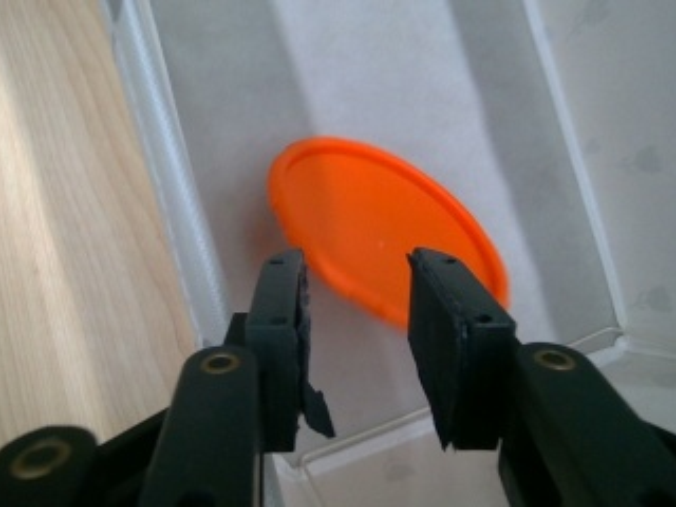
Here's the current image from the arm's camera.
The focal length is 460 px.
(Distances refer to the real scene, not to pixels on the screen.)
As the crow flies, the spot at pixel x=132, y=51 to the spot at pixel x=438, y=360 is 9 cm.
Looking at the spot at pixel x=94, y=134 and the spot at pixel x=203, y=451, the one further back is the spot at pixel x=94, y=134.
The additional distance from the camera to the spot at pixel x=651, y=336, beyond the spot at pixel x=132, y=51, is 22 cm.
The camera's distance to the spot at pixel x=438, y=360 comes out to 8 cm.
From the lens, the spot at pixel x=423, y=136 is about 32 cm away.
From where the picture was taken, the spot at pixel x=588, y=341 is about 33 cm away.
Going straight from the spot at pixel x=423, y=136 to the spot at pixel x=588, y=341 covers 19 cm.
